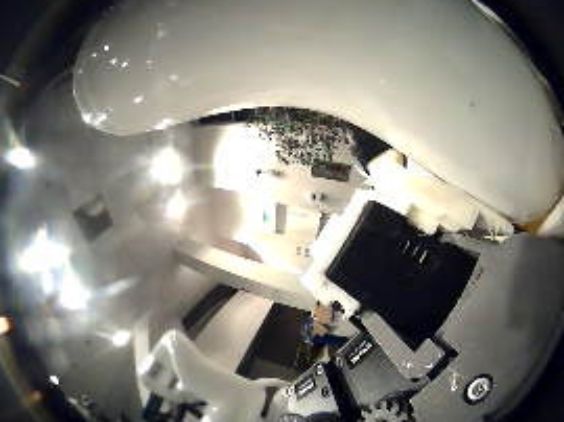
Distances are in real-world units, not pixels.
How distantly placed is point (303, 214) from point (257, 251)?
1.655 meters

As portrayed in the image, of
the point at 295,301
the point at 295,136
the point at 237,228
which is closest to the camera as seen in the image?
the point at 295,136

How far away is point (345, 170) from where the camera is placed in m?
2.635

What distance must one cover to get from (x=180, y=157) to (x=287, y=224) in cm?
284.6

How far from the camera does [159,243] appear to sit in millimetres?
2816

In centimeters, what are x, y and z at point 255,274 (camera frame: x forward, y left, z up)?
(290.6, 51.4, -121.7)

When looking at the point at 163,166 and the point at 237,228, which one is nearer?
the point at 163,166

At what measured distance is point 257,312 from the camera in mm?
3871

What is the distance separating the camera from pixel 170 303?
2935mm

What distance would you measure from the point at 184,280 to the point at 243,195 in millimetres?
2639

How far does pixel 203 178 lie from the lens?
11.796ft

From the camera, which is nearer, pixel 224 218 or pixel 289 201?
pixel 289 201

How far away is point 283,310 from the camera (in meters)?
4.247

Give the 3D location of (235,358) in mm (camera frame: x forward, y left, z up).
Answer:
(2562, 1106, -3196)

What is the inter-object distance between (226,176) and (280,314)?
403.5cm

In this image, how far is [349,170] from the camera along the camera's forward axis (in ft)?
8.604

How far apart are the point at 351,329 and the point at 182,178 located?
4.409m

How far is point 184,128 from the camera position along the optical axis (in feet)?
9.983

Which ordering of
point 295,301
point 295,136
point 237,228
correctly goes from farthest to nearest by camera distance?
point 237,228, point 295,301, point 295,136

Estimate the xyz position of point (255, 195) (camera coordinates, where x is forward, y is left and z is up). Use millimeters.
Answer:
(3436, 567, 341)

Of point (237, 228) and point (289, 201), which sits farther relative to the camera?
point (237, 228)

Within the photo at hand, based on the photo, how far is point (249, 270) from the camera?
298.6cm

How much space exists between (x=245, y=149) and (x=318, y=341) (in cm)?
398.6
